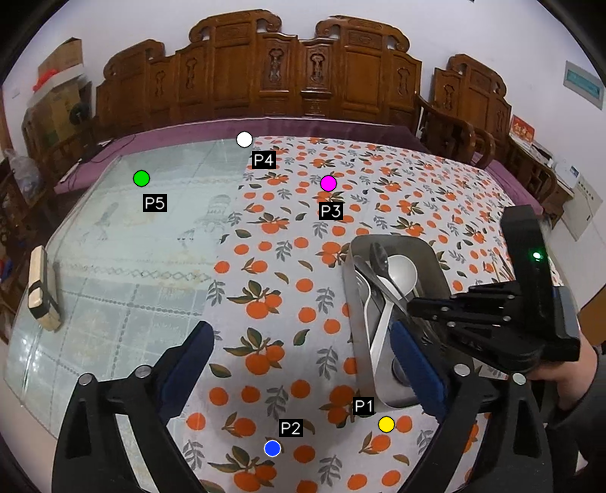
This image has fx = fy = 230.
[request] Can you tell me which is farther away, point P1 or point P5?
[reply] point P5
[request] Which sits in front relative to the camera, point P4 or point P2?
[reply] point P2
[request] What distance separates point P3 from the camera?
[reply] 0.457 m
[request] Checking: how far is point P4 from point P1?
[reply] 0.701 m
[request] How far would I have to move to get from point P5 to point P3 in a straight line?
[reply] 0.475 m
